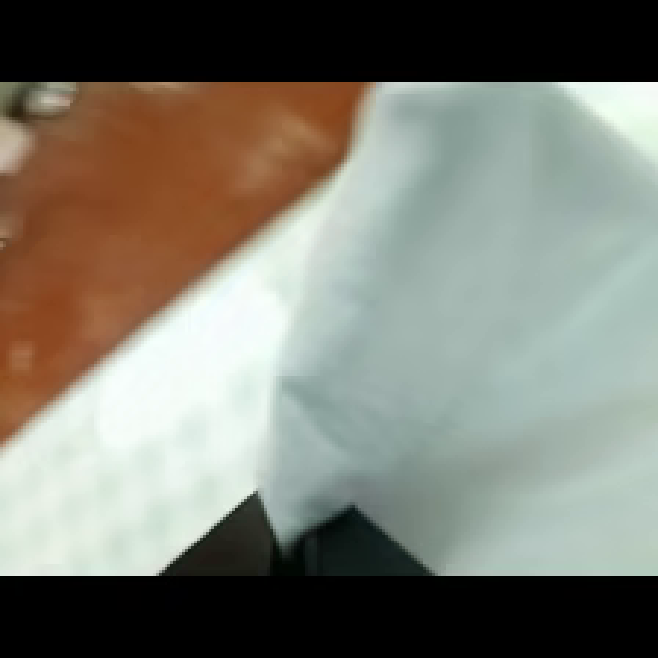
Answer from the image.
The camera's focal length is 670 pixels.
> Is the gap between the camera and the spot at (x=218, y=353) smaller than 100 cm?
Yes
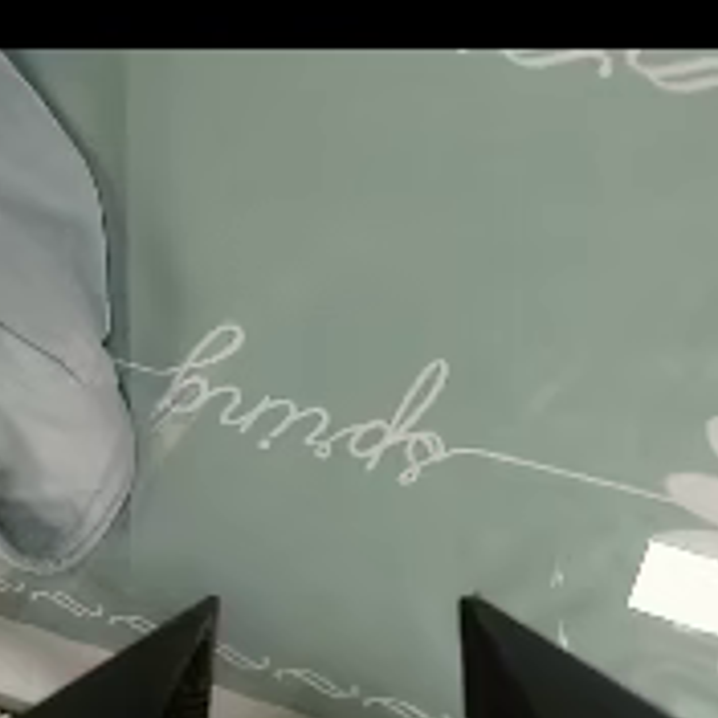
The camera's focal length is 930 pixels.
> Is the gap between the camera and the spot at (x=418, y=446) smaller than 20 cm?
No
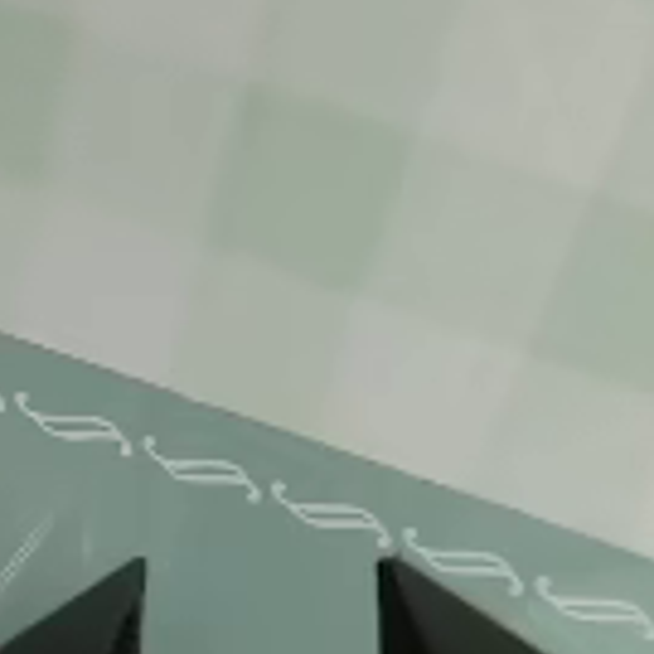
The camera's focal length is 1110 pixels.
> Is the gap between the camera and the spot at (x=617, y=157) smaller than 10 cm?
No
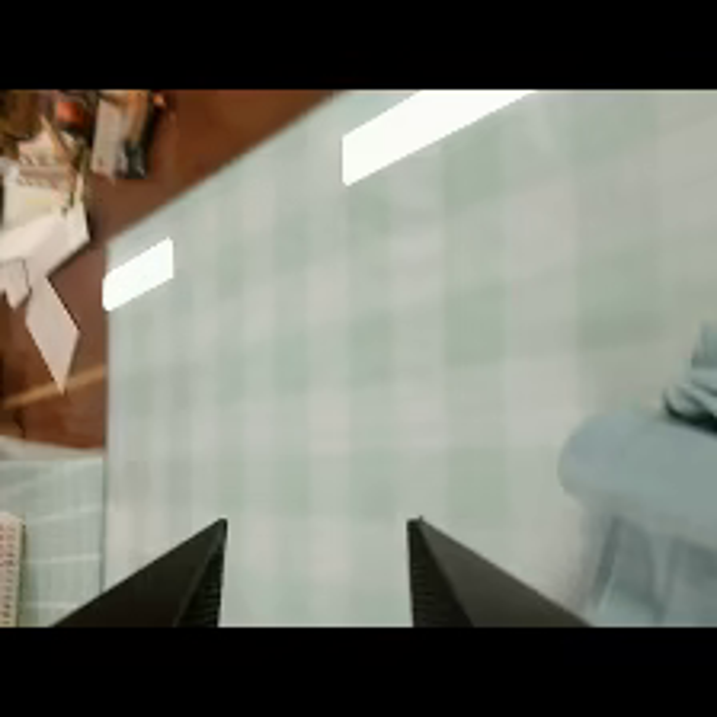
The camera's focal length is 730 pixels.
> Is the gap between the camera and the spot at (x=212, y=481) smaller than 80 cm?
Yes
